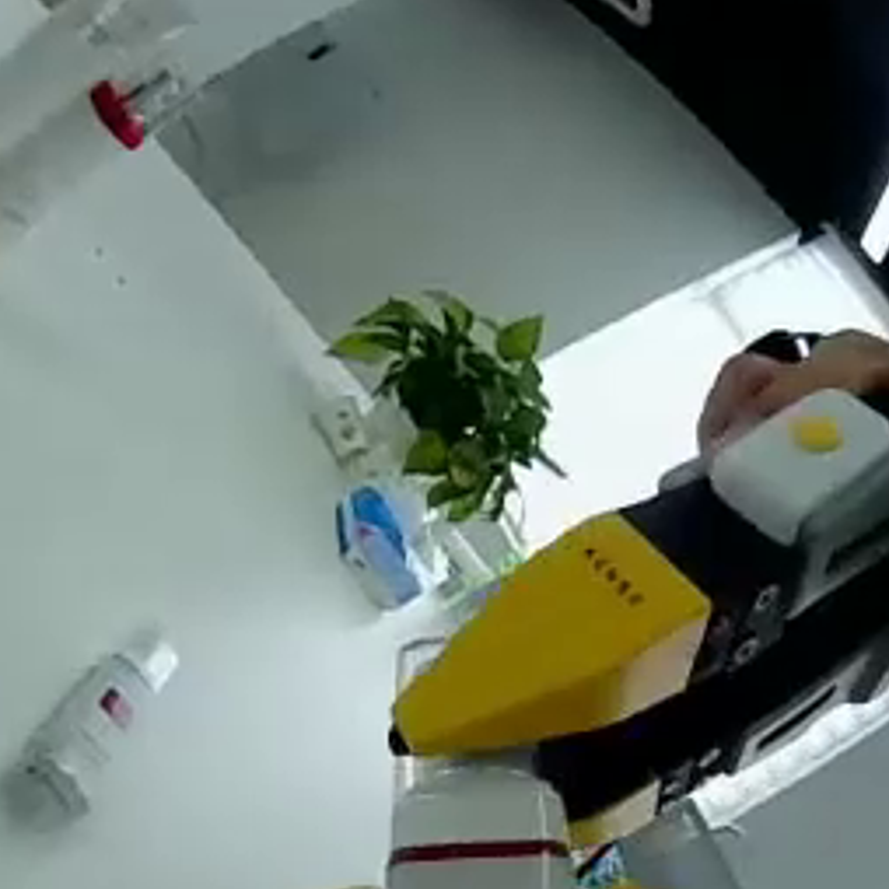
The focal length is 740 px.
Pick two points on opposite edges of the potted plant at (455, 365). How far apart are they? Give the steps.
Actual span ~ 31.4 cm
Opposite edges: (417, 303), (517, 468)
Apparent span = sqrt((517 - 417)**2 + (468 - 303)**2) = 193 px
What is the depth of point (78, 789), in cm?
21.4
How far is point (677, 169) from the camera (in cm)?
266.6
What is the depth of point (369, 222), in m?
2.745
